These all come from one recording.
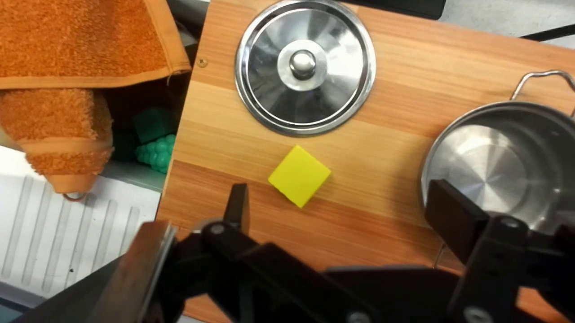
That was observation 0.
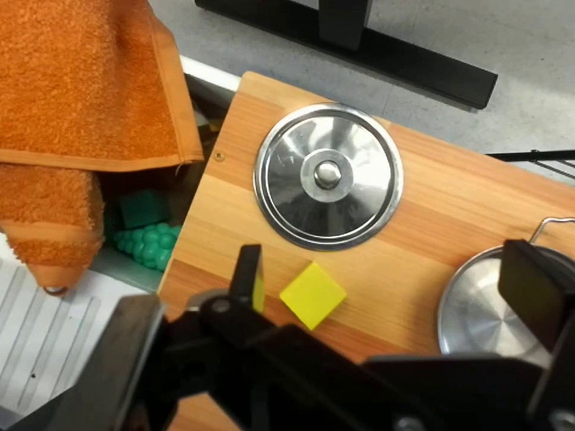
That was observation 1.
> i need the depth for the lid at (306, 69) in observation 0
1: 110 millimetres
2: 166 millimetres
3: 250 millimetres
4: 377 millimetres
3
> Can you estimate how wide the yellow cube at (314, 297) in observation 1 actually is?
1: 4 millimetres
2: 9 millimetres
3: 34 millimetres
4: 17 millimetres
3
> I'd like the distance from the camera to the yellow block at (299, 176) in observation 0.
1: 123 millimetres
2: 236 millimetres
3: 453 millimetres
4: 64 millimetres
2
